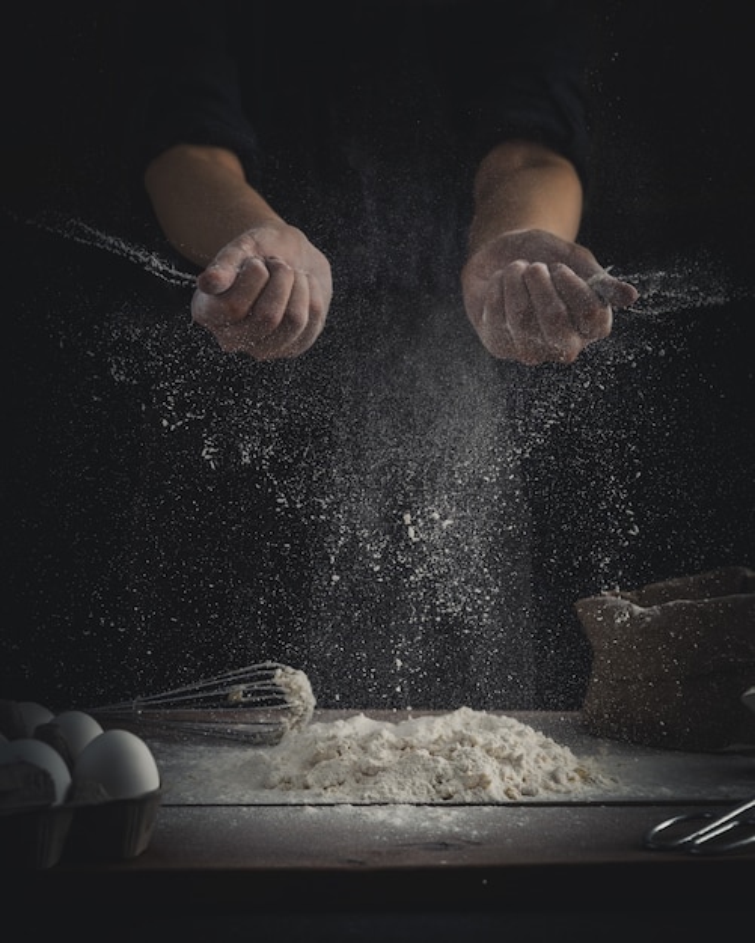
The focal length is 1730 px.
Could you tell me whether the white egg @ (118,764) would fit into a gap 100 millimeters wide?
yes
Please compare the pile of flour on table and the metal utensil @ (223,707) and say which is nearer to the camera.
the pile of flour on table
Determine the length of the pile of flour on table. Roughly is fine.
roughly 211 millimeters
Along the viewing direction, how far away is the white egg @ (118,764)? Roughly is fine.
roughly 953 millimeters
